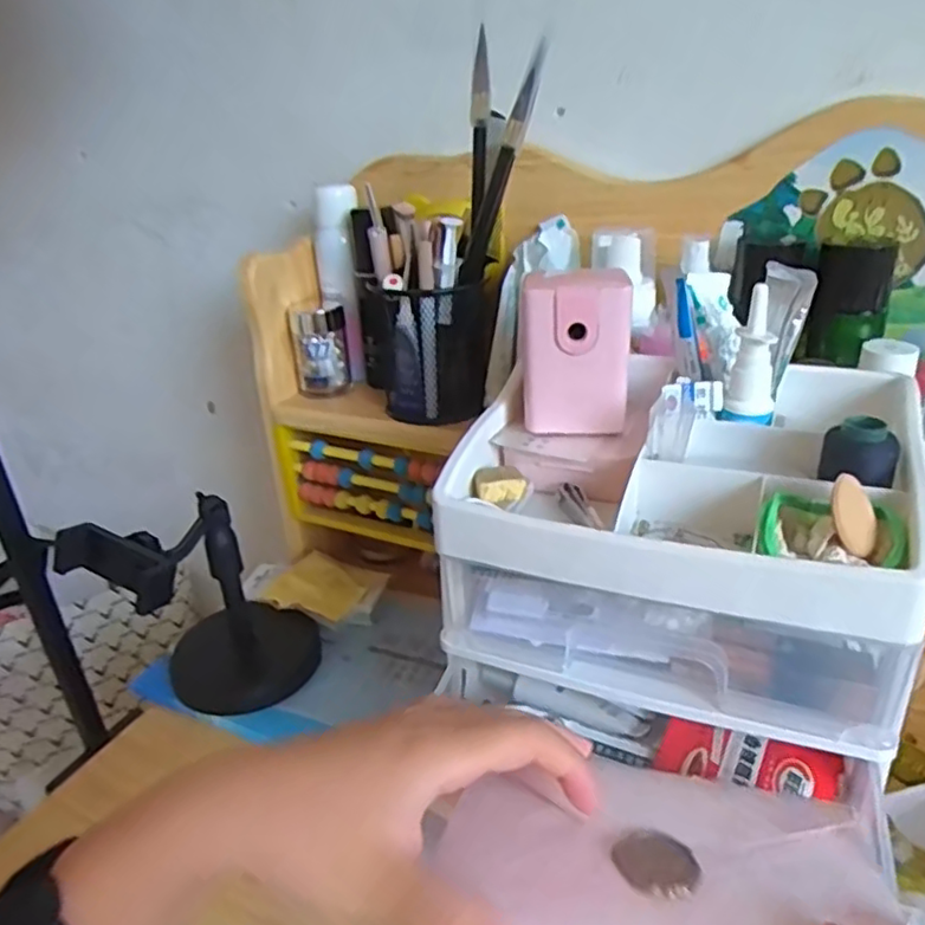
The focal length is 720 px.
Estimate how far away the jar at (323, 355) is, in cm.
60.3
